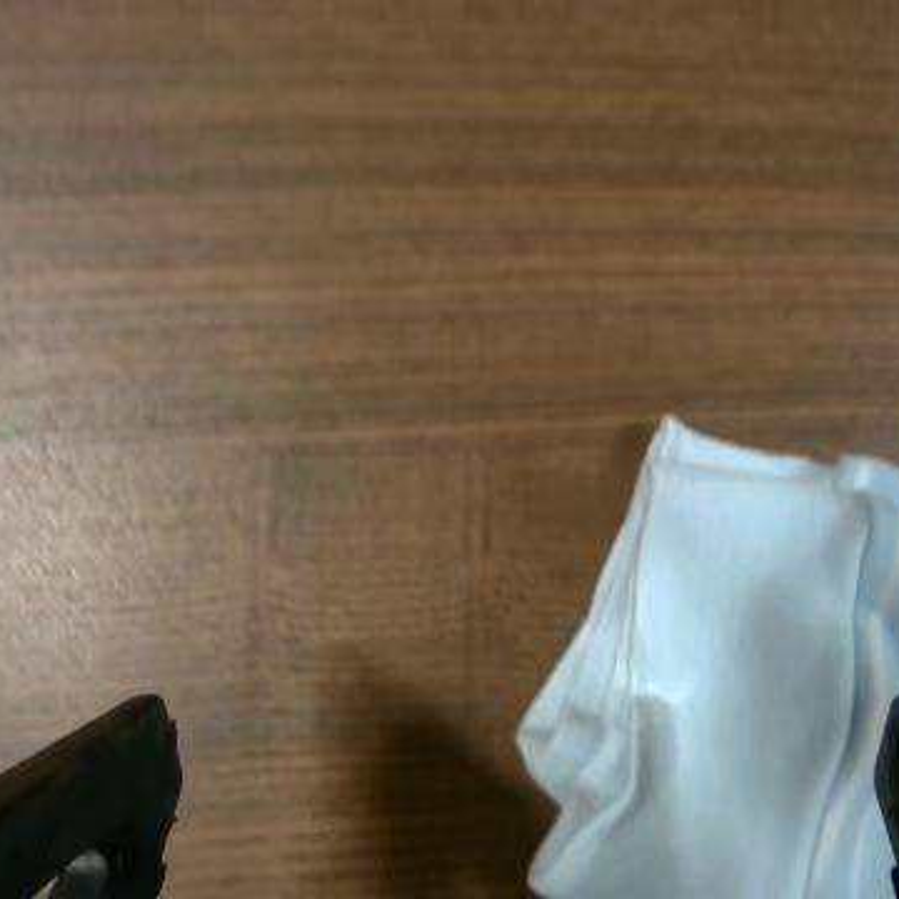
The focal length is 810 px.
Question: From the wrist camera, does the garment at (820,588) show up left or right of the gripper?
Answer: right

